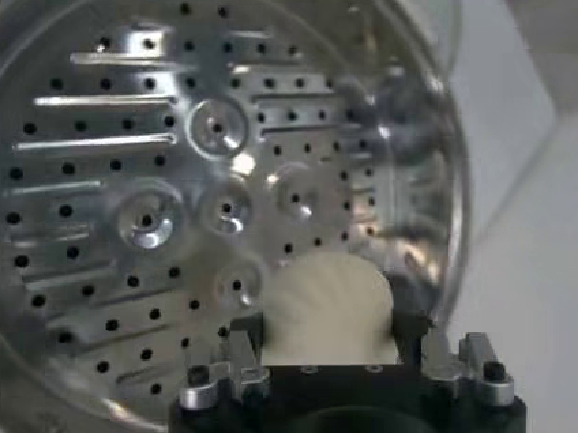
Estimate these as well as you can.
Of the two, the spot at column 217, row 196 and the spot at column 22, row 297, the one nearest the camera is the spot at column 22, row 297.
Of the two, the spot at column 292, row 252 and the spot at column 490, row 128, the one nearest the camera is the spot at column 292, row 252.
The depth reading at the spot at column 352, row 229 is 33.6 cm.
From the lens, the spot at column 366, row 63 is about 31.9 cm away.
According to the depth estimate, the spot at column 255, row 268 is 30.5 cm from the camera.
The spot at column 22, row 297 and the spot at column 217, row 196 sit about 12.1 cm from each other.
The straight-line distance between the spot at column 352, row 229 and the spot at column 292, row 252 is 5.1 cm.
